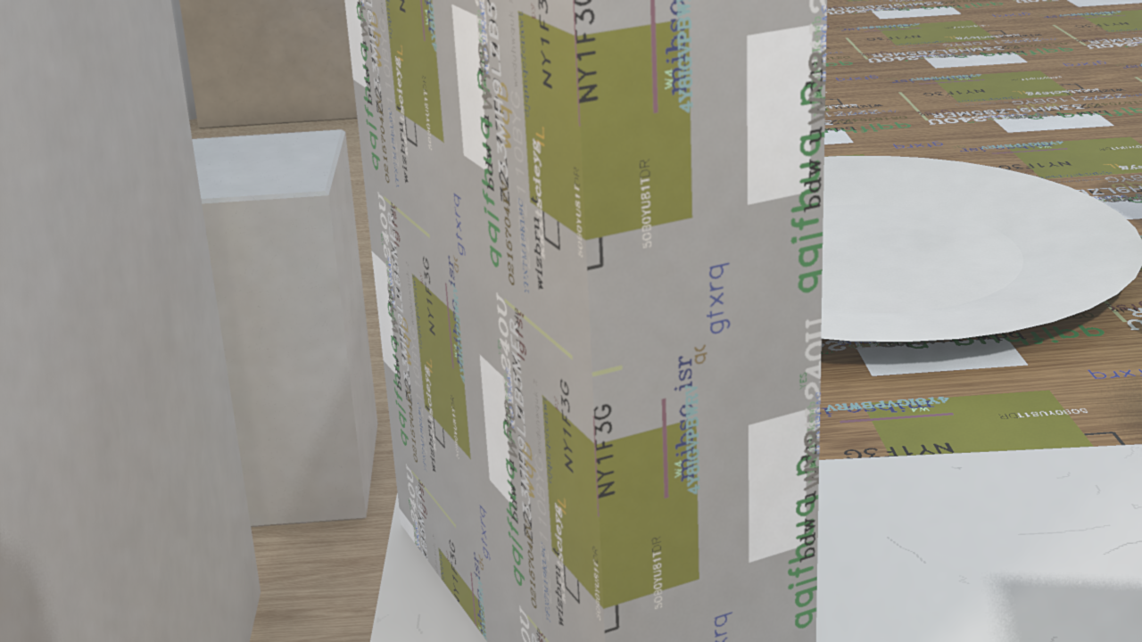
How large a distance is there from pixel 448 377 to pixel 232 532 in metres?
1.108

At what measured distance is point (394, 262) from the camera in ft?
1.662

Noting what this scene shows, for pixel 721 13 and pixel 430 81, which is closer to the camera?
pixel 721 13

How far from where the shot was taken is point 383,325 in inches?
21.10

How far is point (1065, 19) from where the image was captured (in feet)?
4.147

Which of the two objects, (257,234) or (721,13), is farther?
(257,234)

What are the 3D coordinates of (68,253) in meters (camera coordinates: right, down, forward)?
(-0.334, -0.045, 1.030)

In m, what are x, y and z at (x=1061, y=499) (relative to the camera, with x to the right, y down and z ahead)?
(0.179, 0.065, 0.567)

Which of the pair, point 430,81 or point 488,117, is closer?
point 488,117

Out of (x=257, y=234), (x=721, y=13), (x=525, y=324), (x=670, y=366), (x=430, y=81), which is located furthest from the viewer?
(x=257, y=234)

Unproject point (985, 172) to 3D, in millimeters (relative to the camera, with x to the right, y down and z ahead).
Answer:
(234, -84, 875)

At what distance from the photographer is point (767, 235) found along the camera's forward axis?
38.0 centimetres

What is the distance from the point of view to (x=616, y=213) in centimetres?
35.9

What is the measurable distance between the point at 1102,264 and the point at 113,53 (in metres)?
0.772

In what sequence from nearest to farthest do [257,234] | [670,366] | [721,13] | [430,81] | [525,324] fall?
[721,13], [670,366], [525,324], [430,81], [257,234]

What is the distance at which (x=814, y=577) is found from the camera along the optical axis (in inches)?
16.80

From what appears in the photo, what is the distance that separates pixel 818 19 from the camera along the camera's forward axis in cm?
36.5

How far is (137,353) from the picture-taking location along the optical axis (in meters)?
1.200

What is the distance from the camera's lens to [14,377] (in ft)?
2.965

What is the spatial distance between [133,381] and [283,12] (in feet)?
7.266

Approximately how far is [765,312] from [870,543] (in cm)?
18.6

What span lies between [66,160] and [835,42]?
0.592 m

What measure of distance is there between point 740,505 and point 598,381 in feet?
0.199
